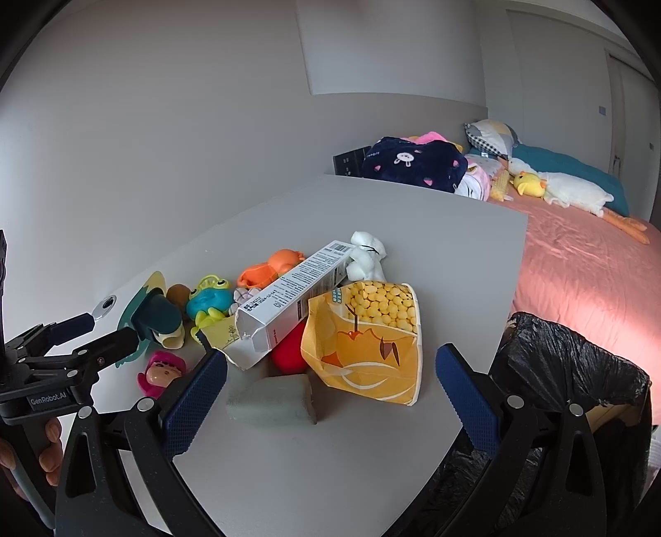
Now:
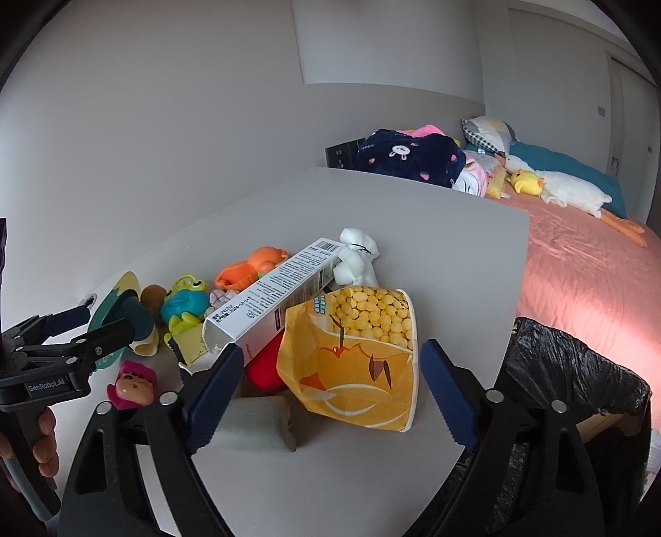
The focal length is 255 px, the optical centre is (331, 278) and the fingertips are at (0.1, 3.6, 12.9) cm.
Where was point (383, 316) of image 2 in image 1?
[391, 305]
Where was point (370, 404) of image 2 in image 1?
[381, 379]
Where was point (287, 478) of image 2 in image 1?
[309, 448]
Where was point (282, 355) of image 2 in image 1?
[306, 337]
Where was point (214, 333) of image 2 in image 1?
[244, 321]
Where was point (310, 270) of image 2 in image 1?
[326, 268]
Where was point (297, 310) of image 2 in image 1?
[318, 299]
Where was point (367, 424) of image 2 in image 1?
[379, 397]
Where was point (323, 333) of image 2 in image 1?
[340, 319]
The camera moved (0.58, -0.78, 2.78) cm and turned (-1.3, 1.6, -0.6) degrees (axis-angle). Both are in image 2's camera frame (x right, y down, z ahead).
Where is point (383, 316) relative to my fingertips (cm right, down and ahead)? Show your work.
Same point in image 1: (391, 305)
Lens distortion: small
With the camera's turn undone = (391, 305) rotated by (1.3, -1.6, 0.6) degrees = (383, 300)
Shift in y = 300 - 316 = -16 px
Pixels from centre = 300 - 278 = 22 px
Depth = (focal length · move down - pixels from centre · move ahead) / shift = (255 · (-0.78) - 22 · 2.78) / (-16) = (-198.9 - 61.16) / (-16) = -260.06 / (-16) = 16.3 cm
Right of the camera = (x - centre x) · depth / focal length = (383 - 331) · 16.3 / 255 = 3.3 cm
Down from the camera = (y - centre y) · depth / focal length = (316 - 278) · 16.3 / 255 = 2.4 cm
Offset = (right, down, depth) - fingertips = (3.3, 2.4, 16.3) - (0.1, 3.6, 12.9) = (3.2, -1.2, 3.4) cm
Between the fingers? no
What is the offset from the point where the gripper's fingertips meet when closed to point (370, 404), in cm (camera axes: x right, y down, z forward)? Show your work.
Same point in image 1: (381, 379)
Lens distortion: too large to triangulate
Estimated depth ≈ 12.8 cm
Right of the camera ≈ 2.2 cm
Down from the camera ≈ 7.0 cm
Offset = (right, down, depth) - fingertips = (2.2, 7.0, 12.8) - (0.1, 3.6, 12.9) = (2.1, 3.4, -0.1) cm
Between the fingers? no
